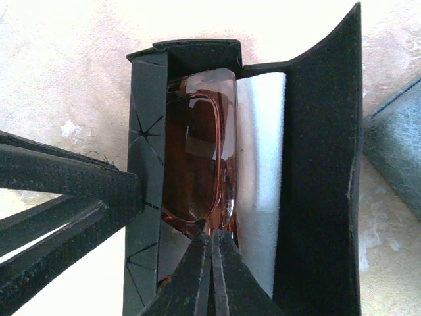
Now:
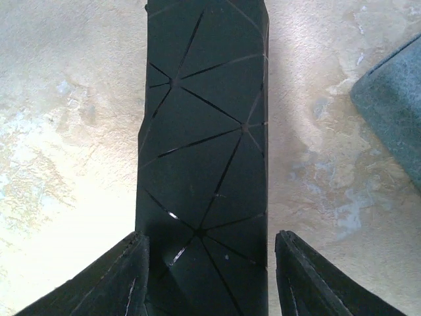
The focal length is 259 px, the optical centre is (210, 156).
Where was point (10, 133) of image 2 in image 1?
hidden
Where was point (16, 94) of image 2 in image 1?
[24, 134]
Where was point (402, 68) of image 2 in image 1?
[404, 119]
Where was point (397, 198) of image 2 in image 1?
[405, 238]
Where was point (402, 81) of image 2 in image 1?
[404, 132]
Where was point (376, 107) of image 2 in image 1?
[380, 151]
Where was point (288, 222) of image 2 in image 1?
hidden
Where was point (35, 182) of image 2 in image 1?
hidden
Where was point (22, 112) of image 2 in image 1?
hidden
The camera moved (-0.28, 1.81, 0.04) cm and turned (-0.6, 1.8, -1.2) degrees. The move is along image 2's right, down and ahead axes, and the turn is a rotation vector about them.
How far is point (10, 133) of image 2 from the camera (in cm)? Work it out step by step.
In image 1: hidden, so can't triangulate
Depth by eye ~ 14.0 cm
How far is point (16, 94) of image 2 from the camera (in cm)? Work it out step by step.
In image 1: (24, 134)
Lens distortion: small
Corrected for the turn = (24, 134) rotated by (0.6, -1.8, 1.2) degrees = (12, 127)
Parallax in y = 127 - 94 = 33 px
Pixels from centre = 127 - 156 = -29 px
Depth = (focal length * move down - pixels from centre * move ahead) / parallax = (259 * 1.81 - (-29) * 0.04) / 33 = (468.79 - (-1.16)) / 33 = 469.95 / 33 = 14.2 cm
